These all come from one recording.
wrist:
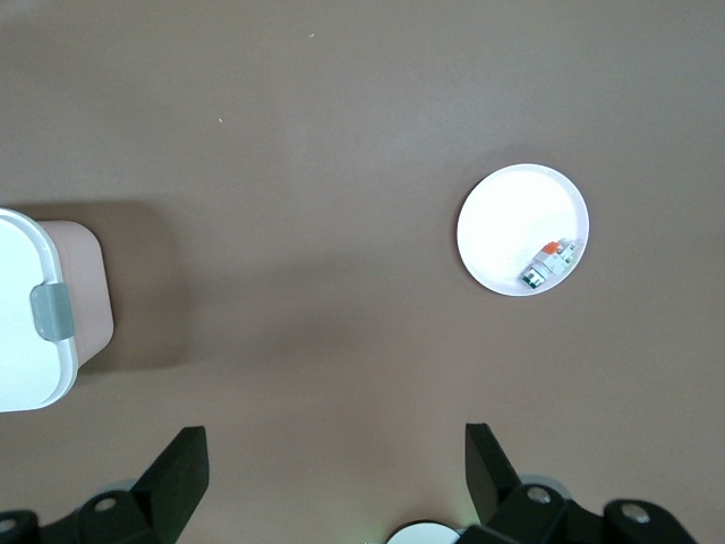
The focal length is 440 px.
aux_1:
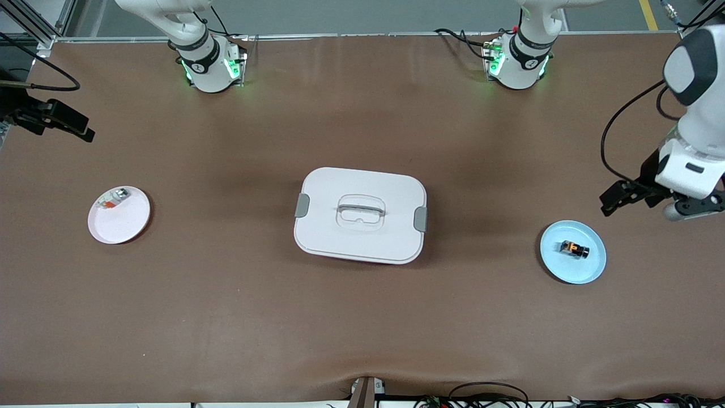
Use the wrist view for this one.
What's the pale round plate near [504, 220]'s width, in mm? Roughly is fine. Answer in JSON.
{"answer_mm": 188}
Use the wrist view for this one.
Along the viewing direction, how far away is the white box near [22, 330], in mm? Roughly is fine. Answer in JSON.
{"answer_mm": 492}
